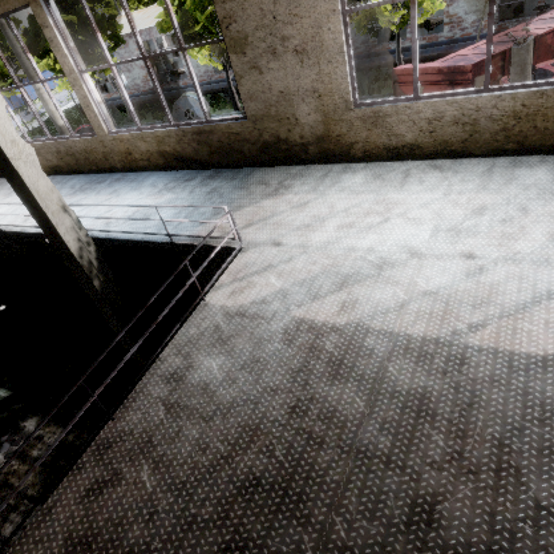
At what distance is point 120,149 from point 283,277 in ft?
20.7

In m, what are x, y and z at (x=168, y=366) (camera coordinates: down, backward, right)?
(1.02, -4.76, -1.25)

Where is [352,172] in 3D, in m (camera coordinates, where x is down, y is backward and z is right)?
(-1.74, -7.27, 1.26)

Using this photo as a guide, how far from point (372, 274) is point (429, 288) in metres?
0.69

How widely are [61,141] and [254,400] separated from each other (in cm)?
928

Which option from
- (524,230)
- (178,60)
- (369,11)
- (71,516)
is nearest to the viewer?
(71,516)

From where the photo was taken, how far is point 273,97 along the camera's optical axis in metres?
7.34

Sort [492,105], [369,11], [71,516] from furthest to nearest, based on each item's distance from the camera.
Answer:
[369,11], [492,105], [71,516]

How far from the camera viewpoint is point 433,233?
546 centimetres

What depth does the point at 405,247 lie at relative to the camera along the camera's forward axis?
5.37 m

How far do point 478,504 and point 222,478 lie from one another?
1971 mm

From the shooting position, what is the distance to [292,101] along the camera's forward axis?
7.24m

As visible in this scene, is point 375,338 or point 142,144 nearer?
point 375,338

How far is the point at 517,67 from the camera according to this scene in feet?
31.9

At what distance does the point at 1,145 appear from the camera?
6283mm

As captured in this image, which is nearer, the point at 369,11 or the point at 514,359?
the point at 514,359

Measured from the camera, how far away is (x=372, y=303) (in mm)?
4748

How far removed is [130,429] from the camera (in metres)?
4.18

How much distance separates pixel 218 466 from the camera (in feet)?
11.9

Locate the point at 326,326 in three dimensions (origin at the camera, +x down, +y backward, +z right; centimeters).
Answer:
(55, -465, 53)

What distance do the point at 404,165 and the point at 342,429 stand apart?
4.80 meters

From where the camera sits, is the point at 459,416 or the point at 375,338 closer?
the point at 459,416

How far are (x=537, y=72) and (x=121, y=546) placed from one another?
14581mm
